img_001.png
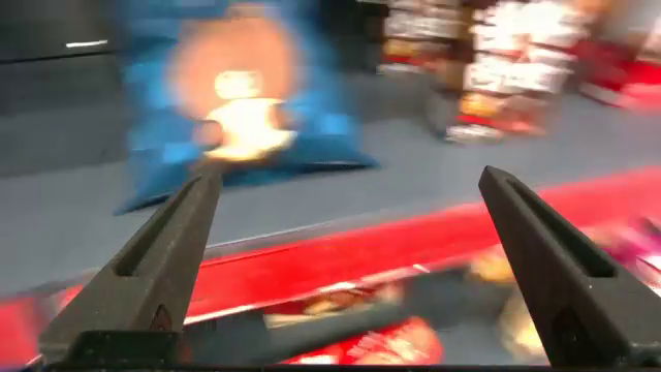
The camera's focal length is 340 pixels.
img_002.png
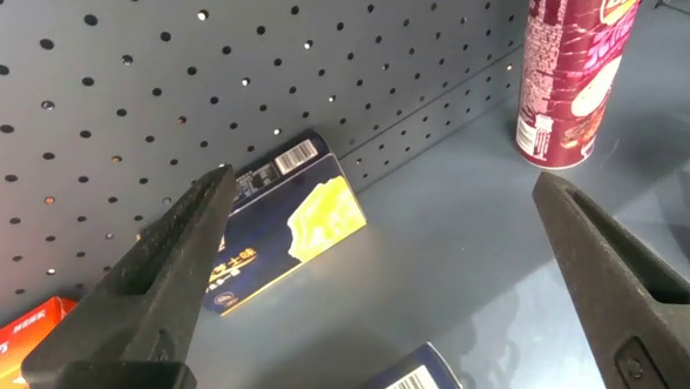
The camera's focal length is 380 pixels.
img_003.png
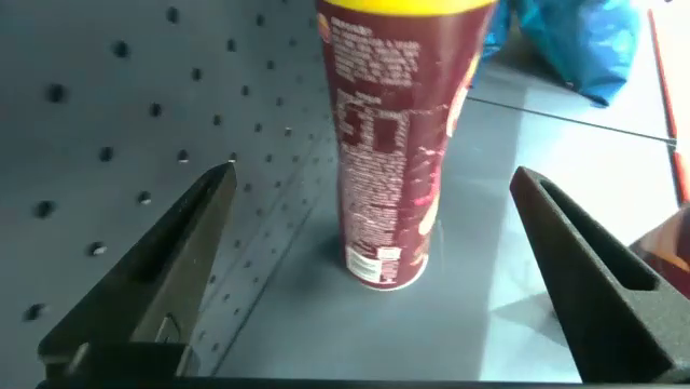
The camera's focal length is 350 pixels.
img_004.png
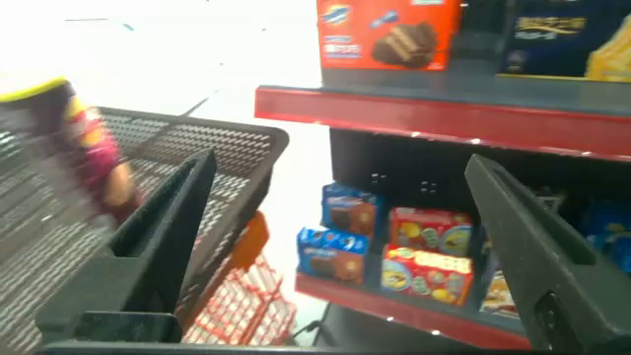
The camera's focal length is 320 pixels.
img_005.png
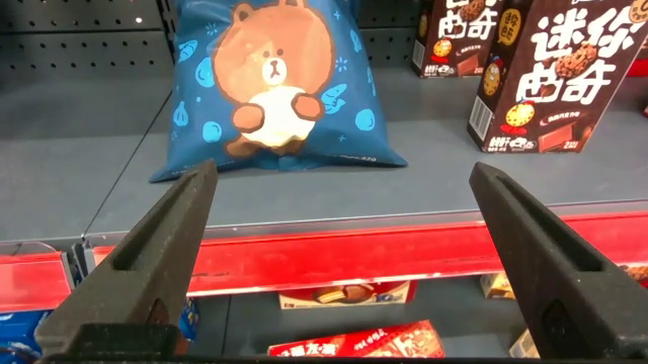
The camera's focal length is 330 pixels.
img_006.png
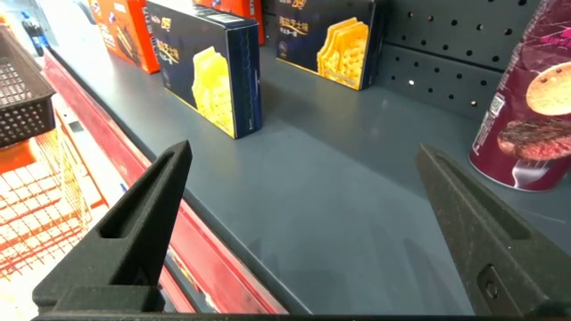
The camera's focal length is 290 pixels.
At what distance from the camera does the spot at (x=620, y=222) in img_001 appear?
0.27 m or so.
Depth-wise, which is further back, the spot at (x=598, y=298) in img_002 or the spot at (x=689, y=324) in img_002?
The spot at (x=598, y=298) in img_002, I'd say.
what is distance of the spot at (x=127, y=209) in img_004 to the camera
Its depth is about 0.36 m.
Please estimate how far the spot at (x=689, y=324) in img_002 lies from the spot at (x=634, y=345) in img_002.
Estimated: 0.01 m.
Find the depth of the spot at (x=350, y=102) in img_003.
Its depth is about 0.13 m.
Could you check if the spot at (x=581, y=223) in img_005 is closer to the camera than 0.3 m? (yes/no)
yes
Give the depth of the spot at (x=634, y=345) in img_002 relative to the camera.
0.08 m or so.
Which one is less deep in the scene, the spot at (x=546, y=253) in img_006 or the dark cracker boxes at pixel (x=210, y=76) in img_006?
The spot at (x=546, y=253) in img_006, by the look of it.
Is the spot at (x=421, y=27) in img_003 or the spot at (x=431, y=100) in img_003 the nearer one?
That would be the spot at (x=421, y=27) in img_003.
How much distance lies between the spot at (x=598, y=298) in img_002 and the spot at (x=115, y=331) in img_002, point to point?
About 0.11 m, straight-line.
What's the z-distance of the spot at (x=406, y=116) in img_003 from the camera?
Somewhere near 0.13 m.
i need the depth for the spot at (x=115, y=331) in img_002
Roughly 0.07 m.
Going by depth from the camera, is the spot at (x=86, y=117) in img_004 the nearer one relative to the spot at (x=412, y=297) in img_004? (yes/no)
yes
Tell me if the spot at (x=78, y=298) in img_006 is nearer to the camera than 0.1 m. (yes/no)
yes
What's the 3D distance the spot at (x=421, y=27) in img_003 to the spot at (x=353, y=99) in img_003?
Just about 0.04 m.
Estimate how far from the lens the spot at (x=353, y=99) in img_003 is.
Approximately 0.13 m.
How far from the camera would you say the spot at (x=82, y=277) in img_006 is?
It's about 0.06 m away.
